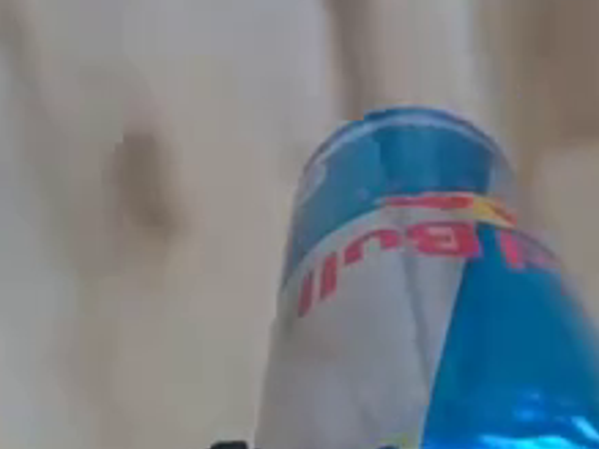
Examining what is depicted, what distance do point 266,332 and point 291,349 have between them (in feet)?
0.61

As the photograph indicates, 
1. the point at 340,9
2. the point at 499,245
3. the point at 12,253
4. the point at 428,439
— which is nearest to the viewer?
the point at 428,439

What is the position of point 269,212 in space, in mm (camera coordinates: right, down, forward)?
(-8, -3, 284)

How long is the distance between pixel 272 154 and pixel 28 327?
0.321ft

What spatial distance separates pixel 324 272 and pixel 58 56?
195mm

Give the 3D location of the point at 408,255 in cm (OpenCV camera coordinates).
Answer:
(1.3, 0.4, 10.5)

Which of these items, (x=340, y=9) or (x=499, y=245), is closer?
(x=499, y=245)

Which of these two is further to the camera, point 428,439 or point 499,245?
point 499,245

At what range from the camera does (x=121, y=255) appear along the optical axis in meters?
0.29

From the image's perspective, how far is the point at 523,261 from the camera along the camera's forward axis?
0.11m

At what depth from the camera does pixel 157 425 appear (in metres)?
0.30

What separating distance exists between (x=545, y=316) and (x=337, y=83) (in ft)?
0.62

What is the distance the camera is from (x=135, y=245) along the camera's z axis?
289 millimetres

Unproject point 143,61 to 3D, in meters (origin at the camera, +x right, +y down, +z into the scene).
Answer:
(-0.046, -0.048, 0.281)

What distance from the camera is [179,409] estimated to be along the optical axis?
0.30 meters

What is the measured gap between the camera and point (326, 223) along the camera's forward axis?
12.5 centimetres

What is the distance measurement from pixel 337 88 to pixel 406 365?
0.20m

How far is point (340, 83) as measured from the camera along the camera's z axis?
0.28 m

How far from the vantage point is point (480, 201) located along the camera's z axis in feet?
0.39

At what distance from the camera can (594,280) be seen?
0.28 meters

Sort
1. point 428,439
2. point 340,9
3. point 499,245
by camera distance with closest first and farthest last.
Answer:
point 428,439 < point 499,245 < point 340,9

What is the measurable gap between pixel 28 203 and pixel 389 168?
0.19 metres
